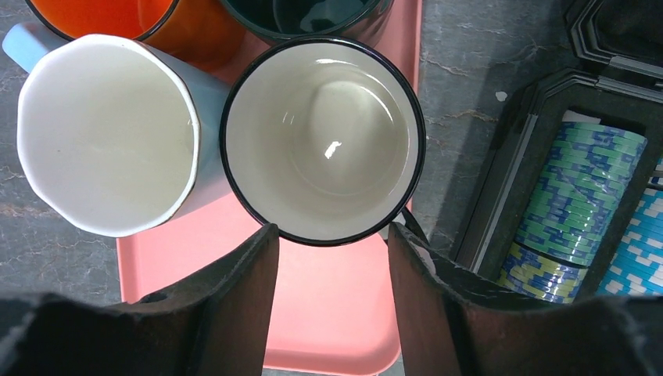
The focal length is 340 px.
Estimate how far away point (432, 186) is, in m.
0.237
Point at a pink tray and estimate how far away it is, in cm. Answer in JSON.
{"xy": [332, 328], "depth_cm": 25.8}
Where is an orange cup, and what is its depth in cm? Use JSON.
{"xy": [189, 27], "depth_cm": 17.3}
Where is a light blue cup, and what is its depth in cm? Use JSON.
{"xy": [120, 107], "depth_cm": 16.9}
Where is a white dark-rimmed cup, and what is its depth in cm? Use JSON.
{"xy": [293, 110], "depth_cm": 18.6}
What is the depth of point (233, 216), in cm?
25.5
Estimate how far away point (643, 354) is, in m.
0.031
